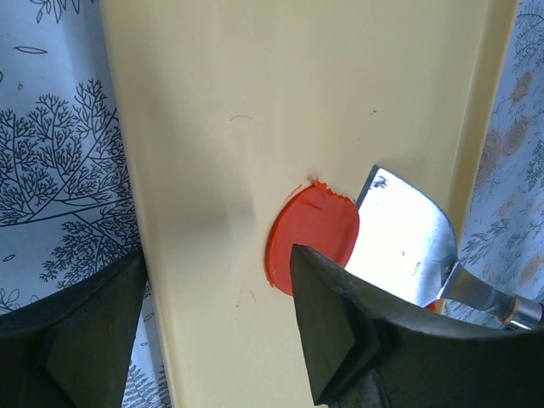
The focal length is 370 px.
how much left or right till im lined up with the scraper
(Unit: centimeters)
11.1 cm right
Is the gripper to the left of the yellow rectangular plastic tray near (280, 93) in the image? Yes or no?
Yes
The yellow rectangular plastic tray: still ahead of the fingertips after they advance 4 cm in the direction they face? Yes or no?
Yes
